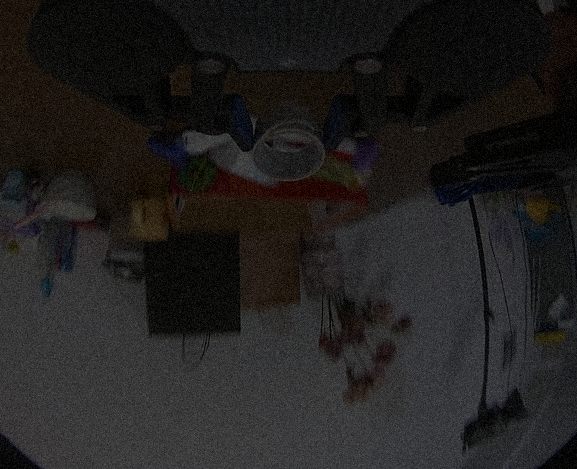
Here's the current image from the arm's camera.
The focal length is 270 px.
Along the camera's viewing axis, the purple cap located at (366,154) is 35.9 centimeters out.
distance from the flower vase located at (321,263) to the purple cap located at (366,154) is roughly 50.2 centimeters
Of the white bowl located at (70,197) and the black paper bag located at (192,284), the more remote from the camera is the black paper bag.
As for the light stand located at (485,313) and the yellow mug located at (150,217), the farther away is the light stand.
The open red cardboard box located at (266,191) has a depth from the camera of 39.4 centimeters.
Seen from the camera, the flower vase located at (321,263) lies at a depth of 79.9 centimeters.
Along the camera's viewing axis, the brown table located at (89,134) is 28.6 centimeters out.
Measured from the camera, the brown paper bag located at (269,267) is 78.1 centimeters away.
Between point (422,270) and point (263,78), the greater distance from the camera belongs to point (422,270).
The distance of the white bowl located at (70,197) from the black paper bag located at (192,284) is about 38.5 centimeters.
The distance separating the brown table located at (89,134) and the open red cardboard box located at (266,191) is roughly 27.7 centimeters.
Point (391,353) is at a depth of 64.9 centimeters.
